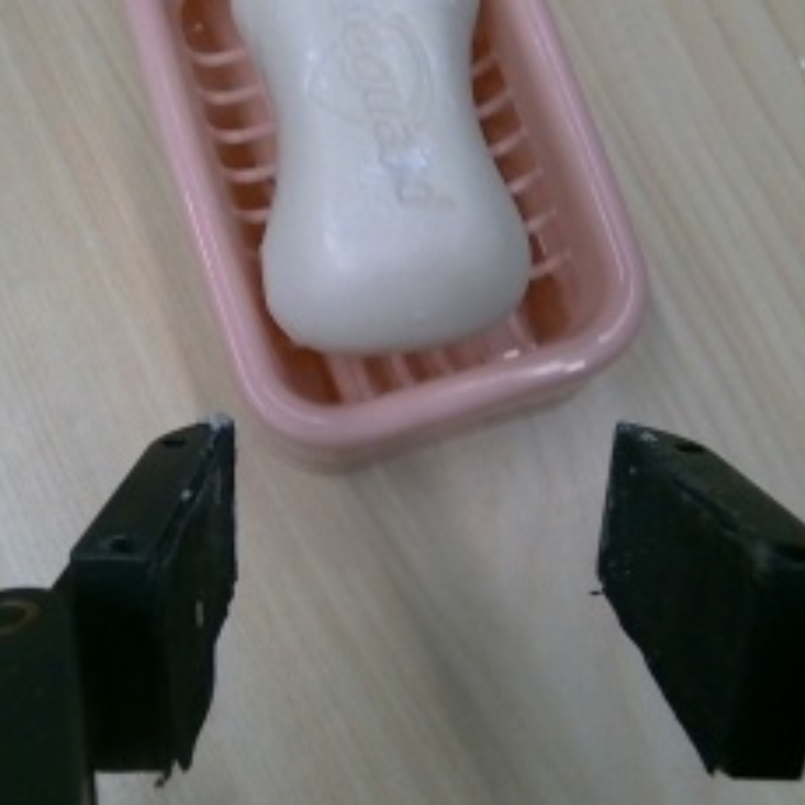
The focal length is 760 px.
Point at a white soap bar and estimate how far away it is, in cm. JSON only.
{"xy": [393, 236], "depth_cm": 13.4}
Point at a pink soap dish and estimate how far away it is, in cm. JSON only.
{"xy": [348, 411], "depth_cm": 14.5}
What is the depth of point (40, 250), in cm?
18.1
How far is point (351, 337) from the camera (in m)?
0.141
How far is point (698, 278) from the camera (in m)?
0.186
